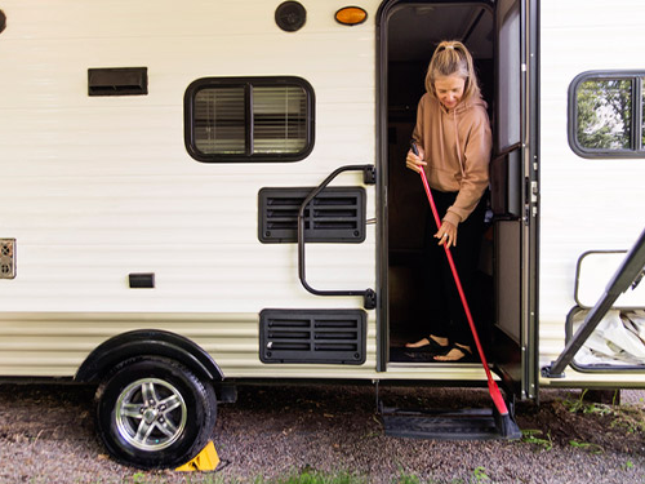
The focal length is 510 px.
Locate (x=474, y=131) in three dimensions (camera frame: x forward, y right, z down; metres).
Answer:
(3.05, 0.91, -0.67)

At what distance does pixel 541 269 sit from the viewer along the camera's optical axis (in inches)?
108

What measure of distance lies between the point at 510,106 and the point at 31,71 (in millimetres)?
2765

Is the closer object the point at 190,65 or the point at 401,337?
the point at 190,65

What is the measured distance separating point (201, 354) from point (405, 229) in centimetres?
312

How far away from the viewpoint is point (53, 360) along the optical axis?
2994 millimetres

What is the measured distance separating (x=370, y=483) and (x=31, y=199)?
2520 mm

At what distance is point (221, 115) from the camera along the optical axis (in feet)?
9.52

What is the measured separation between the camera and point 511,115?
2.91 metres

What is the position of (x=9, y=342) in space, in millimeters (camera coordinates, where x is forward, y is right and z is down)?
(2988, -1852, 596)

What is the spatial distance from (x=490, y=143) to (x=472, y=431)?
5.58ft

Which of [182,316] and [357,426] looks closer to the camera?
[182,316]

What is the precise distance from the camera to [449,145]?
3.13 metres

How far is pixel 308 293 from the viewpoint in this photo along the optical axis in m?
2.86

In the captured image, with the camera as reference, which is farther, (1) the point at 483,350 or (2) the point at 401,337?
(2) the point at 401,337

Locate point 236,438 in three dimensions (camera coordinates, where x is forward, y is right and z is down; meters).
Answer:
(3.35, -0.57, 1.30)

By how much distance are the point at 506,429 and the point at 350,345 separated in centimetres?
97

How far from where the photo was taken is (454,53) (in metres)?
2.97

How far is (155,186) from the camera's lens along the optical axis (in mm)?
2894

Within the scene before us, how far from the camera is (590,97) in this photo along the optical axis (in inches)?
106

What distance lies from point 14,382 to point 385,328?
2245 mm
